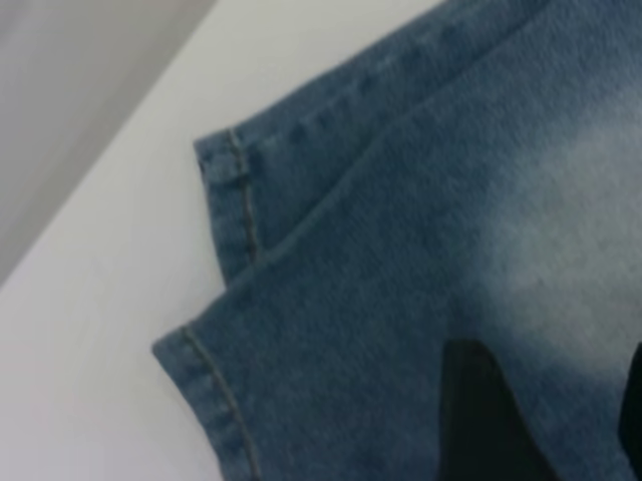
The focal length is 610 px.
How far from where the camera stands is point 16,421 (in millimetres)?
271

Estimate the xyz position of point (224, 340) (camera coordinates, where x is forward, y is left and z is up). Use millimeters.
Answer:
(243, 41, -36)

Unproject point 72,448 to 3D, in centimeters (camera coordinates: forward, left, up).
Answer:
(26.0, 10.7, -8.4)

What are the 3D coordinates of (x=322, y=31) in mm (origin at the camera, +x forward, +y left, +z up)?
(257, 2, 91)

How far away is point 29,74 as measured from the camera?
0.988 ft

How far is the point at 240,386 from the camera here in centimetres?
24.0

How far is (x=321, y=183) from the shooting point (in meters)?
0.246

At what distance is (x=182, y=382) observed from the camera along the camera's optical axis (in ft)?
0.809

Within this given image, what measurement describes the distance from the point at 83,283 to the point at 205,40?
120 mm

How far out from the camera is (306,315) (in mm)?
235

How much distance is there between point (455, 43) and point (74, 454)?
0.227m

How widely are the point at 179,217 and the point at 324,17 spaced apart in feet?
0.343

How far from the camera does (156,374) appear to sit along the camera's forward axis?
0.836ft

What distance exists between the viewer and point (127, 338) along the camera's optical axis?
0.262 meters

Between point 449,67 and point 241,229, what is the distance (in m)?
0.104

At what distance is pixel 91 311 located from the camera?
0.884 ft

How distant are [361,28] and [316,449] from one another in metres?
0.167
